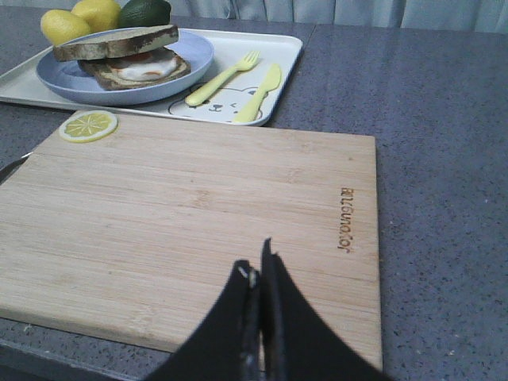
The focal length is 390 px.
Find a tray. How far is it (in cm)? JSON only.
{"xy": [21, 87], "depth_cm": 52.3}
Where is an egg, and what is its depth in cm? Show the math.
Pixel: (152, 65)
Edges: (115, 73), (177, 59)
Apparent span = √((177 - 115)² + (73 - 59)²) = 64 px
True span ≈ 7.6 cm
Depth = focal length × true span / apparent span = 390 × 7.6 / 64 = 46.3 cm
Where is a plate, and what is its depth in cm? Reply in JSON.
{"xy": [64, 78], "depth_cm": 50.6}
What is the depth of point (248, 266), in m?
0.107
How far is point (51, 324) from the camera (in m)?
0.251
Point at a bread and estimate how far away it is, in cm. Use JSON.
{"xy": [122, 43], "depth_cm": 44.3}
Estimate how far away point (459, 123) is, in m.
0.432
